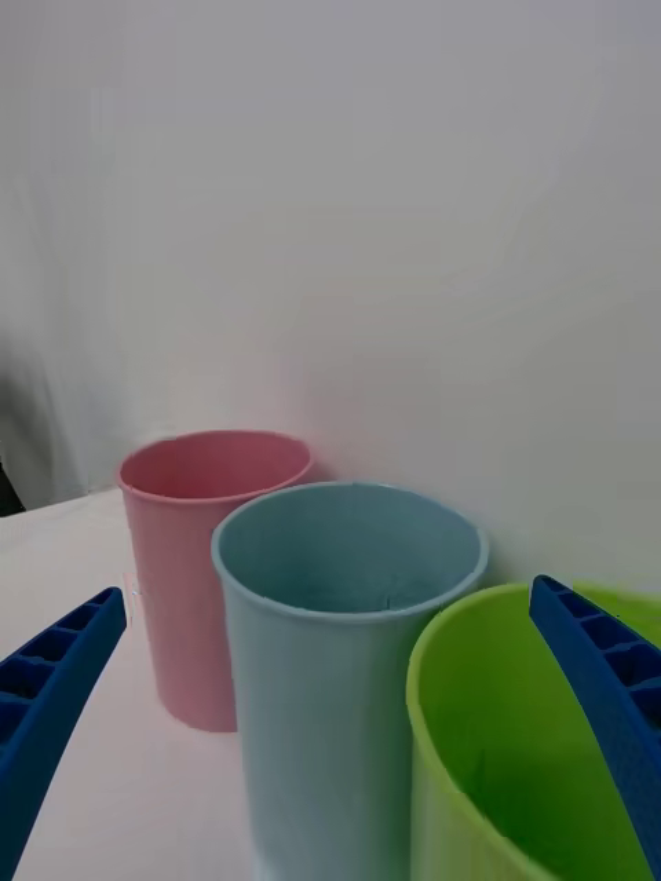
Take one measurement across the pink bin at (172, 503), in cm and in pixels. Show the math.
Physical span ≈ 22.6 cm
Opposite edges: (154, 668), (233, 430)
Span in pixels = √((233 − 154)² + (668 − 430)²) = 251 px
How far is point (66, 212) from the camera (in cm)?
93.0
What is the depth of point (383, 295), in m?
0.392
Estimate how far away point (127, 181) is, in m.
0.702
